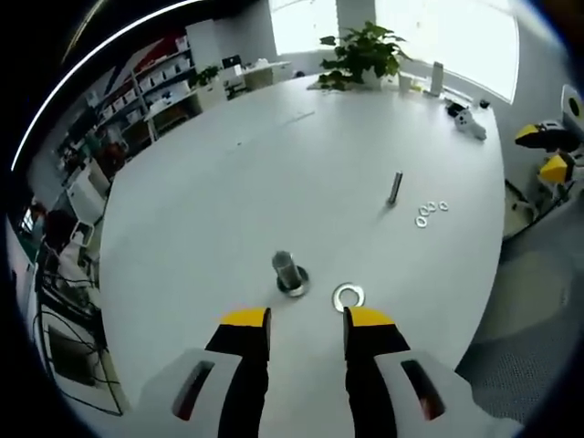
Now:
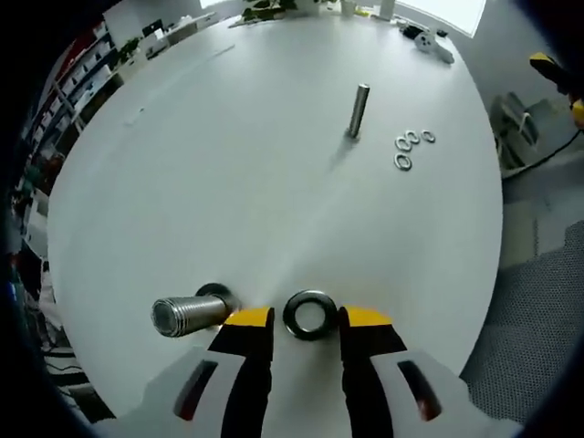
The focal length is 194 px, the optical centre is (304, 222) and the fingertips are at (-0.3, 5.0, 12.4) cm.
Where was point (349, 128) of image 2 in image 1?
[389, 197]
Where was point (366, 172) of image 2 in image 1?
[395, 226]
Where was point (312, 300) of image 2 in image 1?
[351, 290]
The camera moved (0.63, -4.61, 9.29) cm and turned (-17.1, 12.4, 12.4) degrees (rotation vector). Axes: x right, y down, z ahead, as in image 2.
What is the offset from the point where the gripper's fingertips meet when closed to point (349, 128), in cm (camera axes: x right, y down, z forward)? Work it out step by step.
Match in image 1: (389, 197)
Lens distortion: too large to triangulate
Estimated depth ~ 16.3 cm
Right of the camera ~ 4.3 cm
Down from the camera ~ -8.9 cm
From the fingertips = (right, down, depth) - fingertips = (4.3, -8.9, 16.3) - (-0.3, 5.0, 12.4) = (4.6, -13.9, 3.9) cm
Between the fingers? no
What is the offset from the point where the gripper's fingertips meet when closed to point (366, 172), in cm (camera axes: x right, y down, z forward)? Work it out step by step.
Match in image 1: (395, 226)
Lens distortion: too large to triangulate
Estimated depth ~ 16.0 cm
Right of the camera ~ 5.5 cm
Down from the camera ~ -4.4 cm
From the fingertips = (right, down, depth) - fingertips = (5.5, -4.4, 16.0) - (-0.3, 5.0, 12.4) = (5.8, -9.4, 3.6) cm
Between the fingers? no
